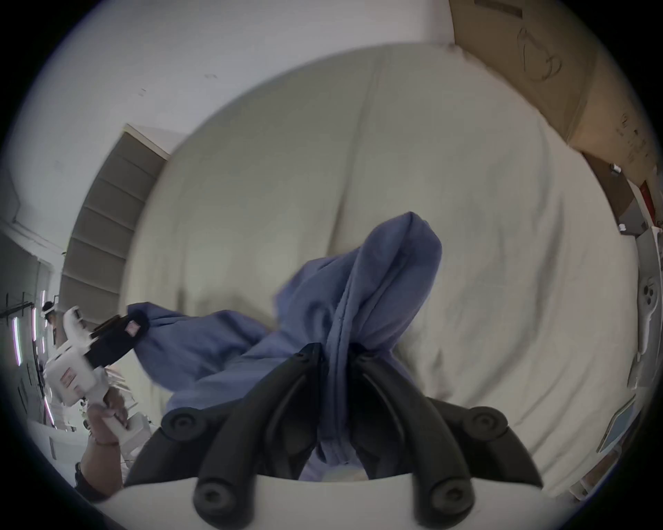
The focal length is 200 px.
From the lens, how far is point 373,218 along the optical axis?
0.653ft

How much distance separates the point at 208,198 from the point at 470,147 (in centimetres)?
46.5

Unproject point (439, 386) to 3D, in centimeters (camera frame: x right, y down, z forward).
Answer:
(9.6, 10.8, 13.4)

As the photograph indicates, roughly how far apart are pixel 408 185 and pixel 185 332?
1.088 feet

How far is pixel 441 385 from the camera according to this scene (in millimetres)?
134

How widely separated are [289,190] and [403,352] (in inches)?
9.42

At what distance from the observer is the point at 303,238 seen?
223 millimetres

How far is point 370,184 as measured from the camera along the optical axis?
21.1 cm

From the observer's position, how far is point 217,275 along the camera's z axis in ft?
0.864

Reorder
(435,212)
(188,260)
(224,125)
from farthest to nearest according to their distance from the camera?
1. (224,125)
2. (188,260)
3. (435,212)

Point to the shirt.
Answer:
(376, 283)

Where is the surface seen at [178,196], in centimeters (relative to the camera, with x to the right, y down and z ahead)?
(-44.5, -20.0, 43.6)

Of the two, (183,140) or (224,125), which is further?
(183,140)

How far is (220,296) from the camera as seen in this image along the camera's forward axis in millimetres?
250

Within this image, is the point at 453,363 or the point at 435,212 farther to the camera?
the point at 435,212

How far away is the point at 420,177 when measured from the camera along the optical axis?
7.57 inches

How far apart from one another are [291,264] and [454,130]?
28.3 cm

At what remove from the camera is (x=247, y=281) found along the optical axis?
23.7 centimetres
